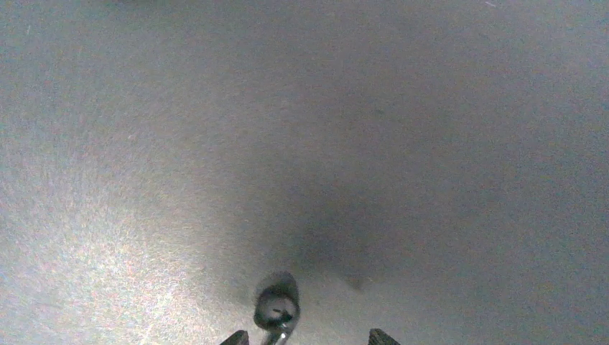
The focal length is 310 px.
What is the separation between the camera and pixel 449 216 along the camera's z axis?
136 mm

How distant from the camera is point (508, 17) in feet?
0.461

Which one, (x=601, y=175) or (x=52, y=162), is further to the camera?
(x=601, y=175)

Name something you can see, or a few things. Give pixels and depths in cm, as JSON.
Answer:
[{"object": "small black earbud", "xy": [276, 308], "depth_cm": 12.4}]

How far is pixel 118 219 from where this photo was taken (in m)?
0.120

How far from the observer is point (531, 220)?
141 millimetres

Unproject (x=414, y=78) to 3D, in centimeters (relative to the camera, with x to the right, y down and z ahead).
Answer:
(4.9, -4.1, 13.5)

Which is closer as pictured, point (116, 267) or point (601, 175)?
point (116, 267)

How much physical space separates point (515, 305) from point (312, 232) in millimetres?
99

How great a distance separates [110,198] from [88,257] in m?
0.024

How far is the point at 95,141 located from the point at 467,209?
6.17 inches

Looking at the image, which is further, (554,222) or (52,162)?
(554,222)

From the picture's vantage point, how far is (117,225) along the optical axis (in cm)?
12.0

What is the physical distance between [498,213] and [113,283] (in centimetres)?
16.5

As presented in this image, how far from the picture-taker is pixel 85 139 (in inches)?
4.67

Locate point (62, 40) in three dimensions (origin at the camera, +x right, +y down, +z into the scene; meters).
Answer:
(-0.091, -0.051, 0.118)

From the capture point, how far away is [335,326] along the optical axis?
129 mm

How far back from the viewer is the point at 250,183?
0.413 feet
